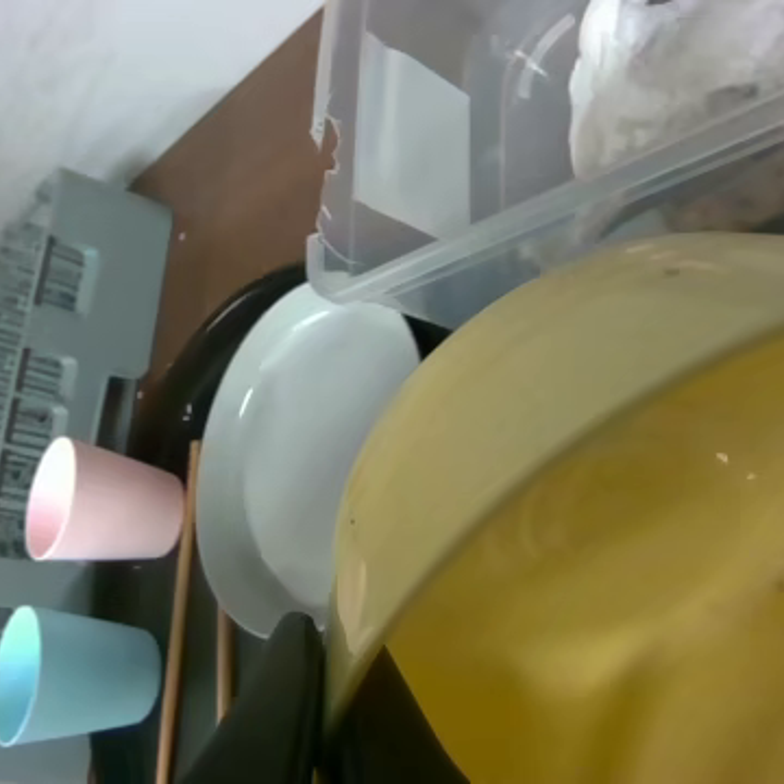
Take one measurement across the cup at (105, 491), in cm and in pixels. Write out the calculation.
True size ≈ 6.7 cm
Endpoints: (105, 451), (105, 558)
Size in the image = 558 − 451 = 107 px
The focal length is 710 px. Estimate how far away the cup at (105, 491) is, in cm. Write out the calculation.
Distance = focal length × true size ÷ size in the image = 710 × 6.7 ÷ 107 = 44.5 cm
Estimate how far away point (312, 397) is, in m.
0.394
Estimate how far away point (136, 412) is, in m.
0.582
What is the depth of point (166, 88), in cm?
61.4
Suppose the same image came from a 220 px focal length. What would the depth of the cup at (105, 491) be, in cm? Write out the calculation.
Distance = focal length × true size ÷ size in the image = 220 × 6.7 ÷ 107 = 13.8 cm
